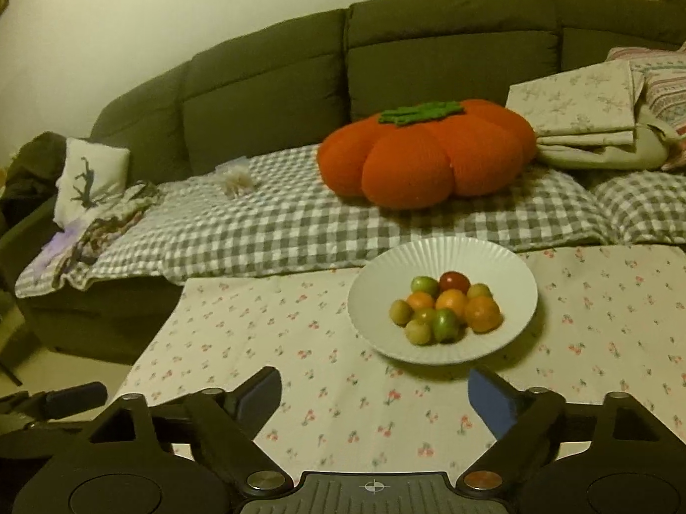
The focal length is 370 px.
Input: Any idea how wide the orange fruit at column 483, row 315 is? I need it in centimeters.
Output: About 3.6 centimeters across.
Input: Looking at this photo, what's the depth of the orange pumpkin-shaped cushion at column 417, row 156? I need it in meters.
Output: 0.481 meters or so.
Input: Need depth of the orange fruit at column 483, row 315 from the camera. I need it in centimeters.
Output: I'd say 35.6 centimeters.
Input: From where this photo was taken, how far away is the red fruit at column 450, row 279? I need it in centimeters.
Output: Close to 42.3 centimeters.
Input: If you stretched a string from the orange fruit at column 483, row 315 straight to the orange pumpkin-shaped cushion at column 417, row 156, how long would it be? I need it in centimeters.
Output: It comes to 24.5 centimeters.
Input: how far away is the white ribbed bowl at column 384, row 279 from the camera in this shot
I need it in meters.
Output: Depth: 0.461 meters.
